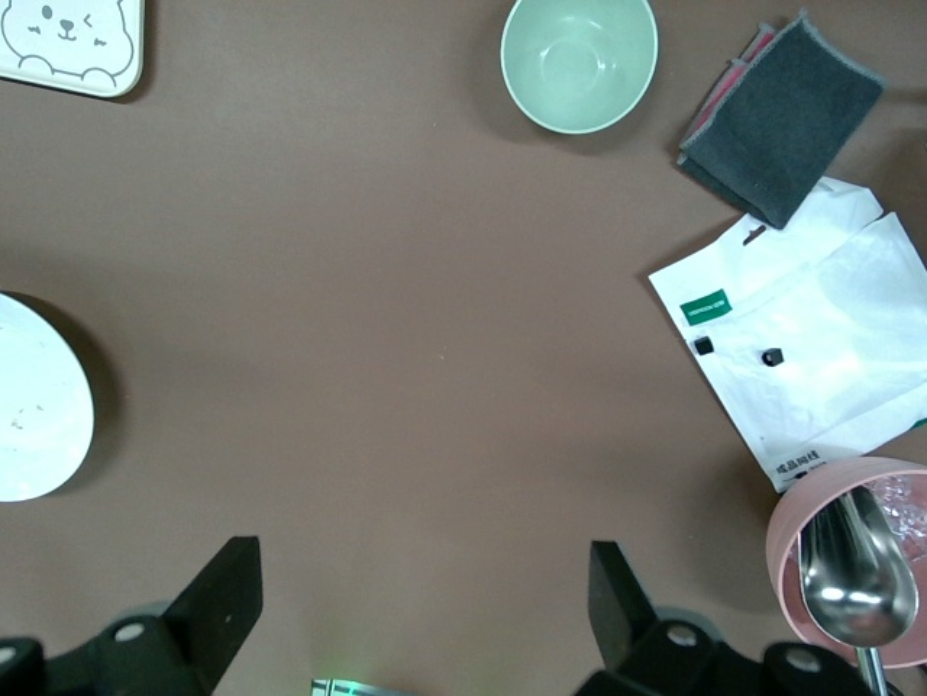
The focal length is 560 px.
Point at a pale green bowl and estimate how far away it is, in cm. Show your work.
Position in the image: (577, 57)
Edges: (501, 67), (653, 67)
Size in the image = 653 - 501 = 152 px
Physical size ~ 11.9 cm
Depth = focal length * physical size / size in the image = 560 * 11.9 / 152 = 43.8 cm
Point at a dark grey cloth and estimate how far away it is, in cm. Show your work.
Position in the image: (784, 122)
Edges: (735, 85), (829, 163)
Size in the image = sqrt((829 - 735)**2 + (163 - 85)**2) = 122 px
Physical size ~ 10.7 cm
Depth = focal length * physical size / size in the image = 560 * 10.7 / 122 = 49.1 cm
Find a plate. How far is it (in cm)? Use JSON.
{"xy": [47, 402], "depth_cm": 57.2}
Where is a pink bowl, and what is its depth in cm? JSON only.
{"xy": [829, 482], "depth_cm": 48.6}
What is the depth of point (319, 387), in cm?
56.2
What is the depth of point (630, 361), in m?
0.540
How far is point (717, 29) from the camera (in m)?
0.467
